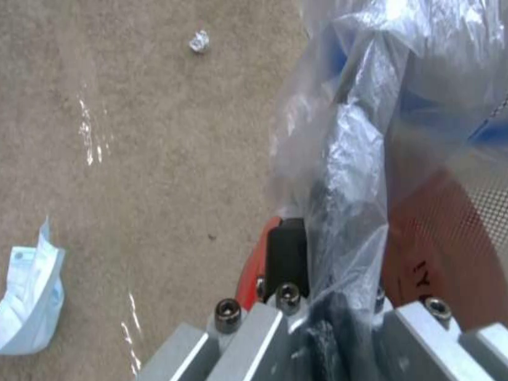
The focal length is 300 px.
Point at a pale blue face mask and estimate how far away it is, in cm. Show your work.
Position in the image: (24, 296)
Edges: (6, 283), (62, 304)
Apparent size = sqrt((62 - 6)^2 + (304 - 283)^2) = 60 px
Physical size: about 6.9 cm
Distance = focal length * physical size / apparent size = 300 * 6.9 / 60 = 34.5 cm
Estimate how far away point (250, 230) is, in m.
0.461
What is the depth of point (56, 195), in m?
0.399
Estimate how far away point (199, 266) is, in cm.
42.8
